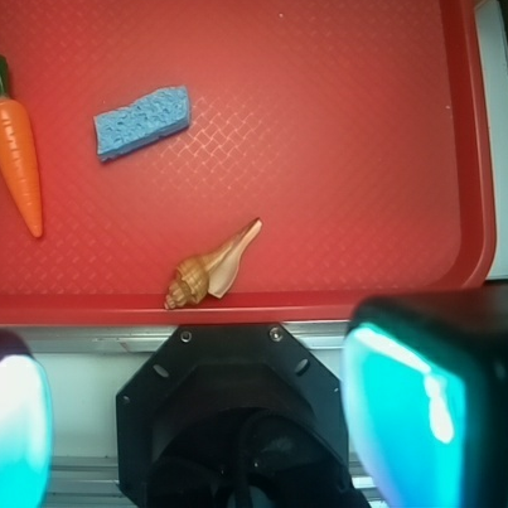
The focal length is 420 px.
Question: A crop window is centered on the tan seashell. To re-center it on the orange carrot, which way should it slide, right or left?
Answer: Left.

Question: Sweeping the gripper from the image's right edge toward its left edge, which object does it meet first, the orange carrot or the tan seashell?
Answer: The tan seashell.

